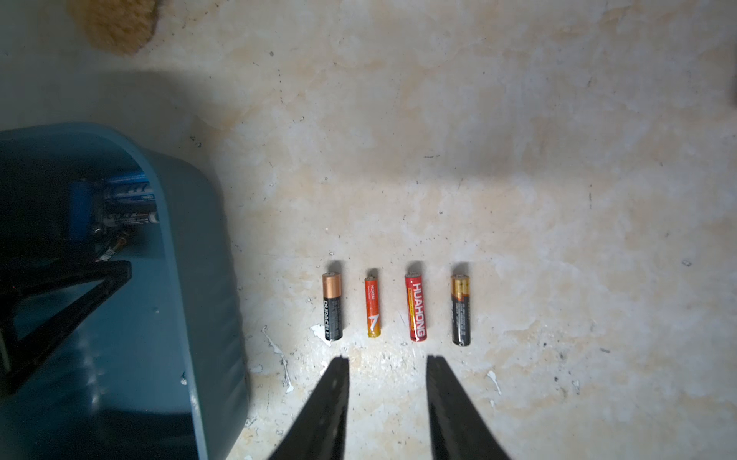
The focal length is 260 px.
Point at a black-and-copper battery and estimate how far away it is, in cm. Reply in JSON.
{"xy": [459, 280], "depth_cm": 19.3}
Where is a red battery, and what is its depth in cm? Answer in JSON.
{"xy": [413, 278], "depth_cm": 19.4}
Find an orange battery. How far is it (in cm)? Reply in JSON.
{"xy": [372, 283], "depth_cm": 19.9}
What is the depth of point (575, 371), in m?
0.205
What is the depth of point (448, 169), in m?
0.199
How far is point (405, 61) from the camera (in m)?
0.195
